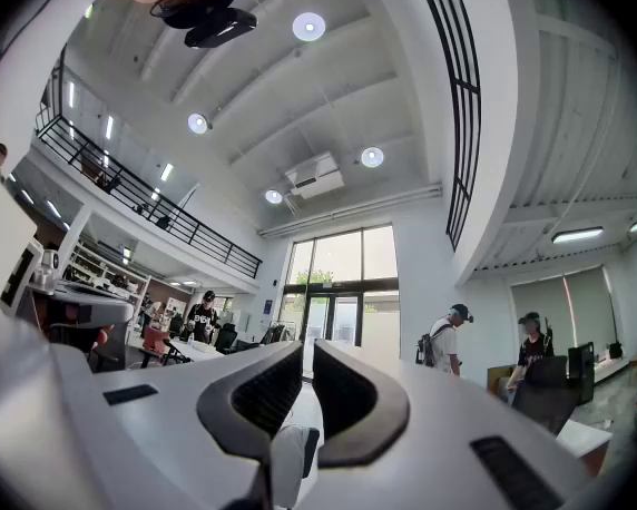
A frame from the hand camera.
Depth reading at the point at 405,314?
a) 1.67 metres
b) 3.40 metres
b
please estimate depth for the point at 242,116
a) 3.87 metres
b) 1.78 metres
a
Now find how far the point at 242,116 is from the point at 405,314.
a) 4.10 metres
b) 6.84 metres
b
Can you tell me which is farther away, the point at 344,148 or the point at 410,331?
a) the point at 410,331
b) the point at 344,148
b
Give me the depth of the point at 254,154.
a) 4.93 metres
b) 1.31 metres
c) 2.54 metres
a
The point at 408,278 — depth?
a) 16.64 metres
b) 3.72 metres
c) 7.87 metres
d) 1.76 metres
b
